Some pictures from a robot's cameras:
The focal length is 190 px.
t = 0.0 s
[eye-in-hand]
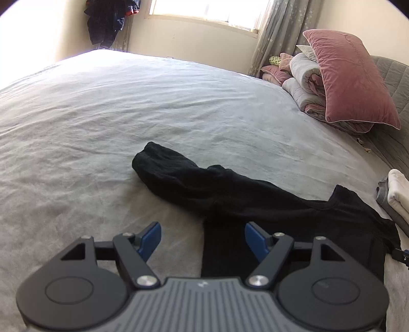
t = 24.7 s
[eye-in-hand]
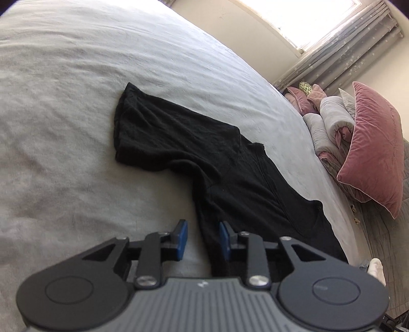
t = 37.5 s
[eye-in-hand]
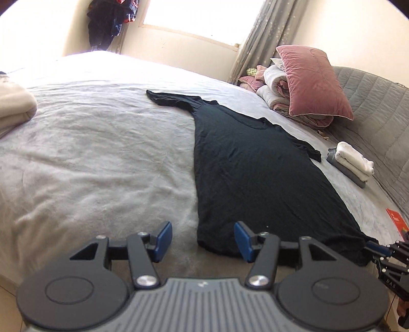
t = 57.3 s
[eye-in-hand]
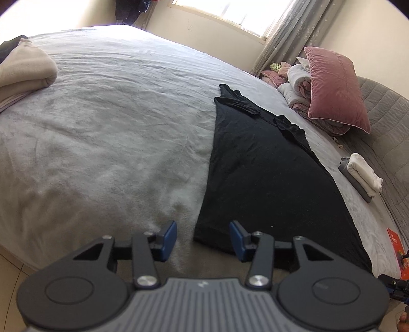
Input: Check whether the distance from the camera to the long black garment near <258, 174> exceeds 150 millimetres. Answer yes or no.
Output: Yes
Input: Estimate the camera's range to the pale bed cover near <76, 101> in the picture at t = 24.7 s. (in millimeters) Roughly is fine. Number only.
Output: 149
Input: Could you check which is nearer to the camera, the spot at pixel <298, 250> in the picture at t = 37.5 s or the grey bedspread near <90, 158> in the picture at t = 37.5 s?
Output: spot at pixel <298, 250> in the picture at t = 37.5 s
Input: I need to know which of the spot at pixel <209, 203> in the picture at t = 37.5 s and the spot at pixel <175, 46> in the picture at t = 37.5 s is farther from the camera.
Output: spot at pixel <175, 46> in the picture at t = 37.5 s
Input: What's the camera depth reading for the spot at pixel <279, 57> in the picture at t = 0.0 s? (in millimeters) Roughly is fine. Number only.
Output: 1685
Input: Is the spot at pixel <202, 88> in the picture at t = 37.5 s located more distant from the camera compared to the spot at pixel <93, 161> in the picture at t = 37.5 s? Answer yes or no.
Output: Yes
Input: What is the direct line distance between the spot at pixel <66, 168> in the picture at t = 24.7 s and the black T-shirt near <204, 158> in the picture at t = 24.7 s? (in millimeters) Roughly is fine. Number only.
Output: 145
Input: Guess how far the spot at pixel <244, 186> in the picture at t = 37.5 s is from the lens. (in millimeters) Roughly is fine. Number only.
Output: 263
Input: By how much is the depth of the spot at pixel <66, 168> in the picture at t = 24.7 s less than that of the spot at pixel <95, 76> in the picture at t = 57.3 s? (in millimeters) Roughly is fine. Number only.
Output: 181
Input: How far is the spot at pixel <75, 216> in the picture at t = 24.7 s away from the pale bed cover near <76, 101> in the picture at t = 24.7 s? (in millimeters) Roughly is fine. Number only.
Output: 119
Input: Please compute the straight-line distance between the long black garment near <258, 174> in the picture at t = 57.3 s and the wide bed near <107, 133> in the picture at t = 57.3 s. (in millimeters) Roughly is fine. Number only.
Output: 213
